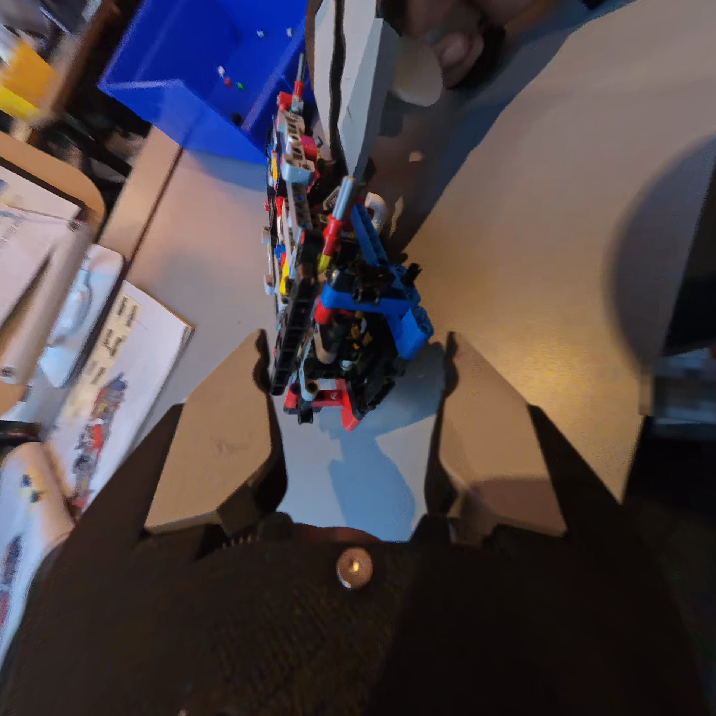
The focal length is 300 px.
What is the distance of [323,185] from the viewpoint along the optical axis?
16.2 cm

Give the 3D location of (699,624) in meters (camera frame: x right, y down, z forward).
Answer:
(0.126, 0.098, 0.111)

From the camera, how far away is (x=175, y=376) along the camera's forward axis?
0.315m

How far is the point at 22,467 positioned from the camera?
1.227ft

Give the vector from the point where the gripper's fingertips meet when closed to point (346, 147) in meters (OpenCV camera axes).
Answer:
(-0.006, -0.097, 0.007)

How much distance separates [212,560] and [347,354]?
0.084m

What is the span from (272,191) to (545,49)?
0.687ft

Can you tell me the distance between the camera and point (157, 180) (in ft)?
1.570

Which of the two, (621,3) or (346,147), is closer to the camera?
(346,147)

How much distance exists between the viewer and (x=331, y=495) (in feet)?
0.638

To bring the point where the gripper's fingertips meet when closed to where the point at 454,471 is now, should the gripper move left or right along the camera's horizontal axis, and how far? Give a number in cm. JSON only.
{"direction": "right", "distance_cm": 2.3}

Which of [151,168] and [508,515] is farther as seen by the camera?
[151,168]

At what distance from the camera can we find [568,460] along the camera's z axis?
0.072 meters

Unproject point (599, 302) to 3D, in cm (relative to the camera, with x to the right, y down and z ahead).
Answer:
(12.2, -2.8, 15.1)

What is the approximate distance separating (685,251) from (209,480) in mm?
214

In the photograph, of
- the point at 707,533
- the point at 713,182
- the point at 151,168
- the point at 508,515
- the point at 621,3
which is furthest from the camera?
the point at 151,168

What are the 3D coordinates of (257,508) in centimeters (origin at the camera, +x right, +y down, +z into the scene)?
(-2.3, 3.4, 6.9)

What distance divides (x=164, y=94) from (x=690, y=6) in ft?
1.255

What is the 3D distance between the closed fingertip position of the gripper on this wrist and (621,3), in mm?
263

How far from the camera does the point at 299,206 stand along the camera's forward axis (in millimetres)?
143

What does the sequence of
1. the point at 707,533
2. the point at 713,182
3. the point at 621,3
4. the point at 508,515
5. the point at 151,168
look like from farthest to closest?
the point at 151,168 → the point at 621,3 → the point at 713,182 → the point at 707,533 → the point at 508,515

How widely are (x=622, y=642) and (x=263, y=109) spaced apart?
37.2 cm

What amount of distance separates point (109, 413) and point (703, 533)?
0.487m

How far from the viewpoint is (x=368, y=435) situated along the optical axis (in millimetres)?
193

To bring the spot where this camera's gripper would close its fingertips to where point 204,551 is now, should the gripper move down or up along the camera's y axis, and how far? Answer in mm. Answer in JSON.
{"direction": "down", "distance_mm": 52}

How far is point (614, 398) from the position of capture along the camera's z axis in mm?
139

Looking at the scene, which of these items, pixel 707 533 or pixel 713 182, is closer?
pixel 707 533
